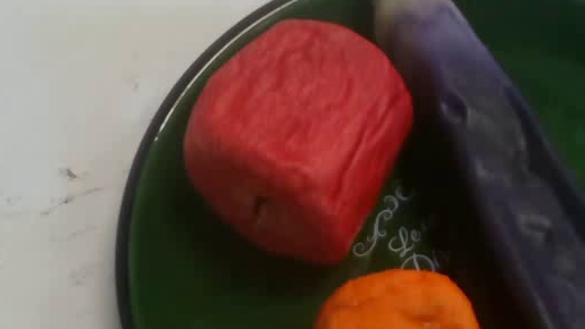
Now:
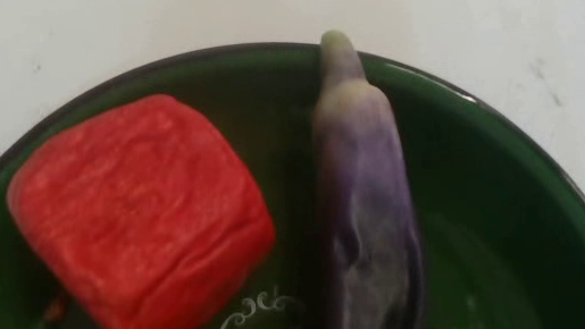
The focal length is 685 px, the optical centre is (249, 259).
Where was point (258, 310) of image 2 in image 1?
[400, 202]
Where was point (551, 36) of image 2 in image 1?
out of view
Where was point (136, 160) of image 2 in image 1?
[294, 68]
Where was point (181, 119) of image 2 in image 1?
[314, 29]
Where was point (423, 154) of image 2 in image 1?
[496, 27]
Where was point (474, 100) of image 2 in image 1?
out of view
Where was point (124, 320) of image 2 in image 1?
[332, 198]
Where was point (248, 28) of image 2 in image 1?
out of view
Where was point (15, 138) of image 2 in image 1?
[133, 129]
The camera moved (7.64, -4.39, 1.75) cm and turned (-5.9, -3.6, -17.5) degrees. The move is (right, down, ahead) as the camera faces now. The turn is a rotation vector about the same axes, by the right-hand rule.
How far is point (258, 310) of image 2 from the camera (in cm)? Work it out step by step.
In image 1: (400, 202)
Lens distortion: small
Corrected for the turn = (400, 202) rotated by (5.9, 3.6, 17.5) degrees = (468, 186)
Parallax in x = 468 - 258 = 210 px
Pixels from centre = 468 - 249 = 219 px
Depth = (focal length × move right - pixels from centre × move ahead) / parallax = (685 × 7.64 - 219 × 1.75) / 210 = (5233.4 - 383.25) / 210 = 4850.15 / 210 = 23.1 cm
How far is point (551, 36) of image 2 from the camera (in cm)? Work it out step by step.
In image 1: out of view, so can't triangulate
Depth ≈ 24.8 cm
